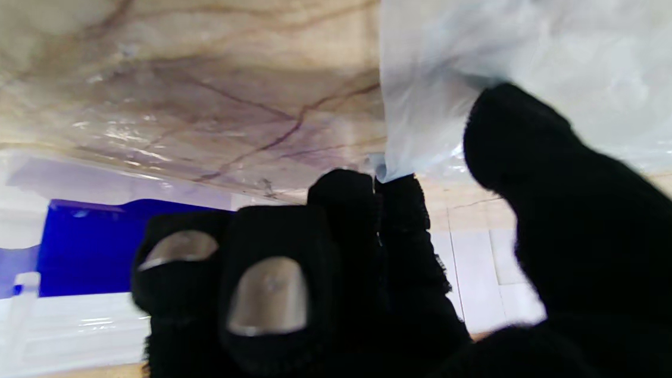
> Based on this photo, what's the distance between point [167, 301] and point [316, 151]? [millimeters] Digits only.
78
> Is point [300, 84] less than 170 mm out from the lens? True or false?
True.
> Find the distance between point [316, 151] and the camera. [millimeters] Digits only.
128
> Measure point [226, 45] to point [58, 291], straight line. [millimeters] Digits only.
86
